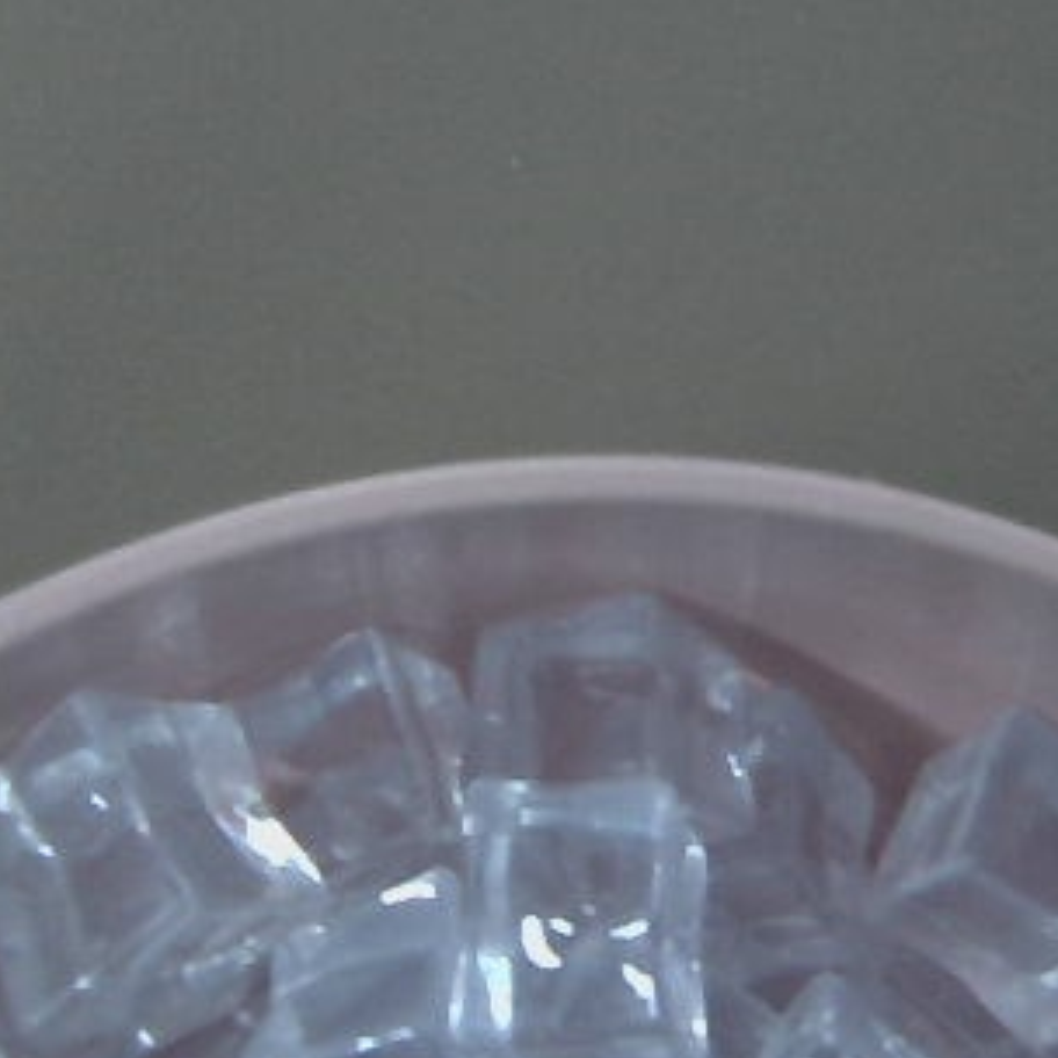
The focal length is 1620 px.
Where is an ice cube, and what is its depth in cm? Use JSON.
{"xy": [356, 739], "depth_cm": 16.1}
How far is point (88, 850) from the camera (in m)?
0.150
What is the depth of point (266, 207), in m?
0.229
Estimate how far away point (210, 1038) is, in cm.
15.4
